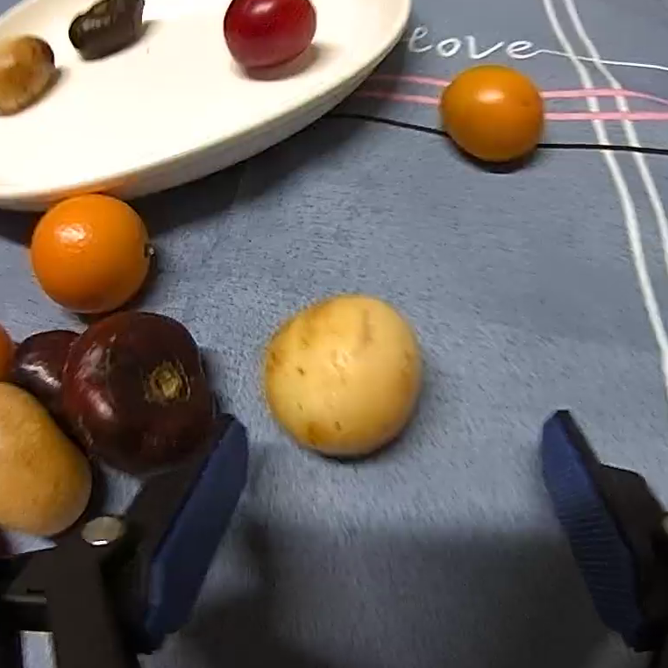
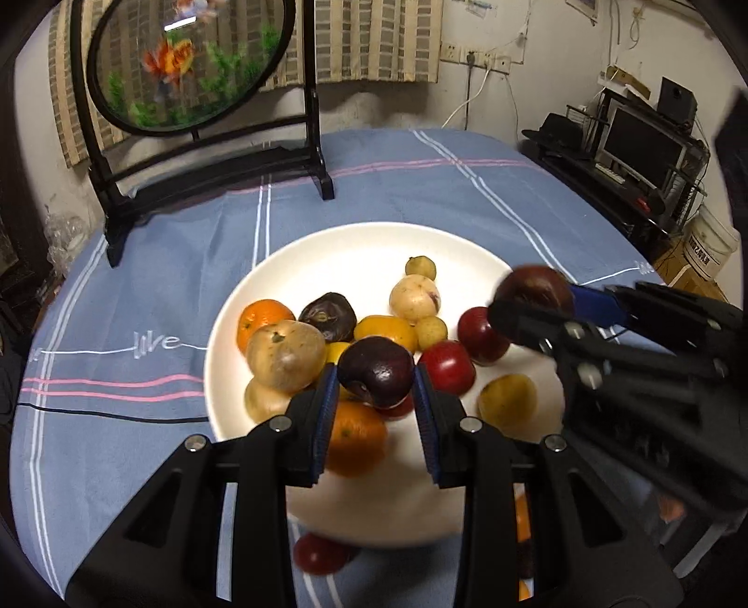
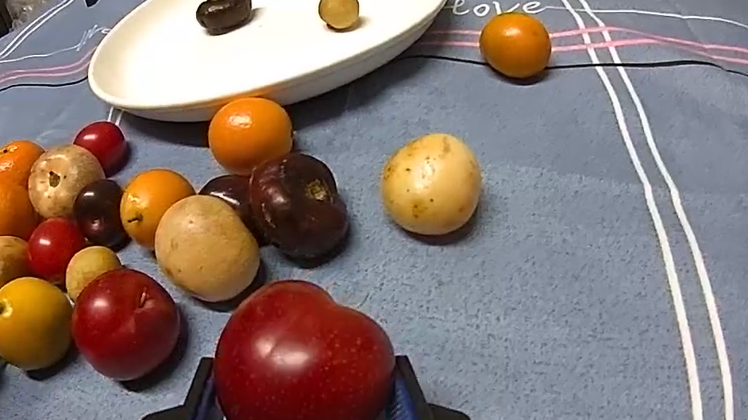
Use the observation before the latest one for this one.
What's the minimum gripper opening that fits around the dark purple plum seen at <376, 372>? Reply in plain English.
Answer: The estimated width of the dark purple plum seen at <376, 372> is 31 millimetres.
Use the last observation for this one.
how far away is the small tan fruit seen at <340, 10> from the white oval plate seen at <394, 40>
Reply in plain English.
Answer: The real-world distance between the white oval plate seen at <394, 40> and the small tan fruit seen at <340, 10> is approximately 78 millimetres.
